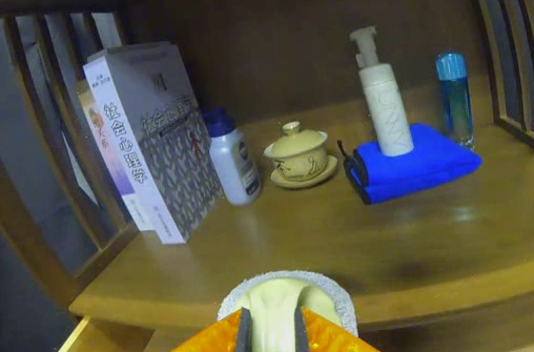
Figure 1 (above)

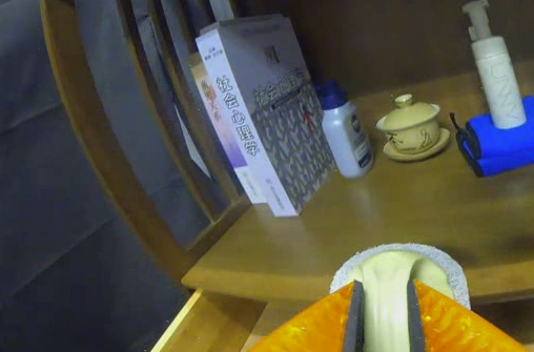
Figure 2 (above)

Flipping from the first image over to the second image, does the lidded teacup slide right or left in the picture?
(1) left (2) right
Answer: (2) right
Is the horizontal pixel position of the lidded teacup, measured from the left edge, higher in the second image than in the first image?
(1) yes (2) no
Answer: (1) yes
